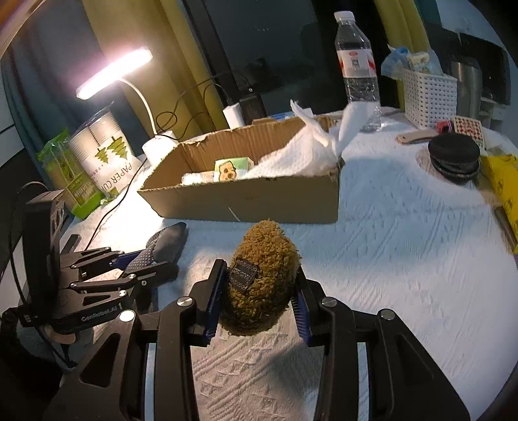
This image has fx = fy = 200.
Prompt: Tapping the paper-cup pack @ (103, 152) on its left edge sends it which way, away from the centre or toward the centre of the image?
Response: toward the centre

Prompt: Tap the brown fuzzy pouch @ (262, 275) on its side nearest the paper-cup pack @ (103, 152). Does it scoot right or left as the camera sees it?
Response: right

